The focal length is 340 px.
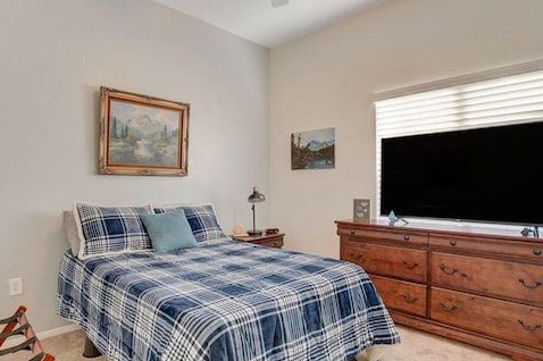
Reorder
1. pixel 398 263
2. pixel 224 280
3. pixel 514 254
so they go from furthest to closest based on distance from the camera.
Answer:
pixel 398 263 > pixel 514 254 > pixel 224 280

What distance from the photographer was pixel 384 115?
3.49 meters

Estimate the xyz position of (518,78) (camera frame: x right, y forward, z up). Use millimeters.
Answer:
(1860, 2788, 769)

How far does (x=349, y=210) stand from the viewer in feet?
12.0

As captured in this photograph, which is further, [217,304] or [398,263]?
[398,263]

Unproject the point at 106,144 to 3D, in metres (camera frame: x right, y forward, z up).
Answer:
(-1.43, 2.80, 0.31)

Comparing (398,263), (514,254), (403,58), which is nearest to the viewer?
(514,254)

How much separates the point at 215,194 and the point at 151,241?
4.13 ft

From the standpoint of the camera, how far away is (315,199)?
396 cm

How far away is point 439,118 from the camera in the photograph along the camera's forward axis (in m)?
3.18

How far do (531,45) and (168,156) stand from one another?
3061 millimetres

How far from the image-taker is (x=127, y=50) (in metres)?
3.01

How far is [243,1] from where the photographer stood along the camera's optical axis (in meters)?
3.27

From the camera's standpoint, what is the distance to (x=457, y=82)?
303cm

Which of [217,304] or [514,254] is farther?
[514,254]

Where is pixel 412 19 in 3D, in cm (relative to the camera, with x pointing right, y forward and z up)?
(128, 328, 147)

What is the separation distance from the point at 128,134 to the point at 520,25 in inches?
127

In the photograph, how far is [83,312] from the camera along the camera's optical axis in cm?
211

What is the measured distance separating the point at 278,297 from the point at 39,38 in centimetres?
260

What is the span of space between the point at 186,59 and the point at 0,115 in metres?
1.79

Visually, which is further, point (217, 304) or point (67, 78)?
point (67, 78)

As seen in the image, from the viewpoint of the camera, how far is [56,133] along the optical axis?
100 inches

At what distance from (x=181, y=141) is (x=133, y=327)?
2092 mm
